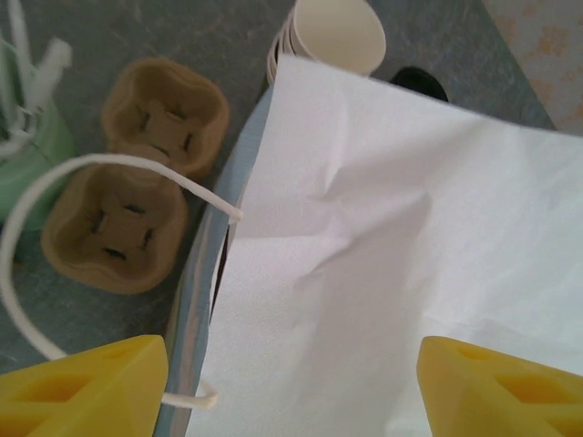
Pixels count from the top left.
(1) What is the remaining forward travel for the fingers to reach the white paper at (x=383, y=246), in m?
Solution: Roughly 0.07 m ahead of the tips.
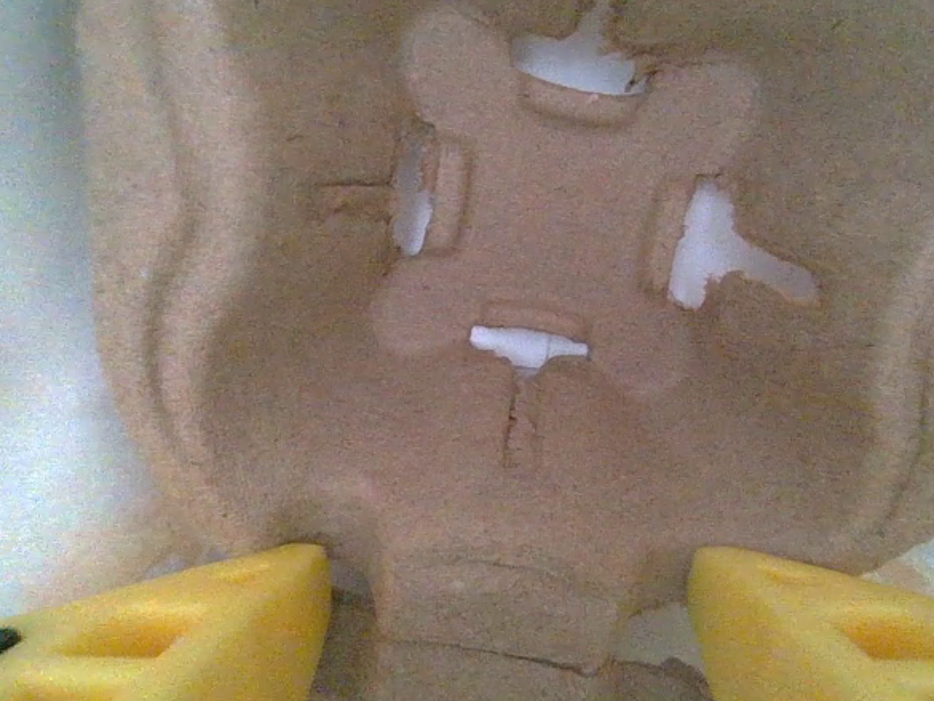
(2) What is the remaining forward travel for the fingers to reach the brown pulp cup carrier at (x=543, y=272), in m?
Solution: Roughly 0.03 m ahead of the tips.
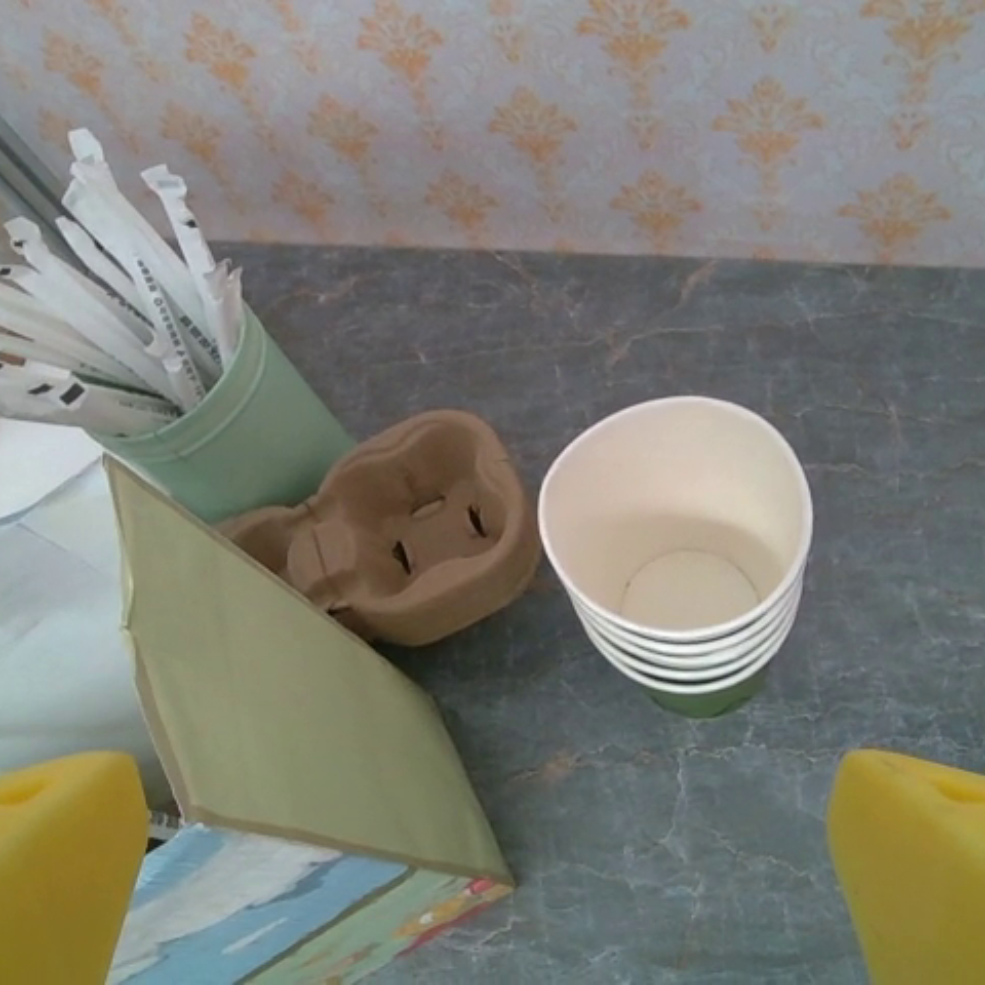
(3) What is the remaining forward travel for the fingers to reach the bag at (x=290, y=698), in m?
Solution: Roughly 0.13 m ahead of the tips.
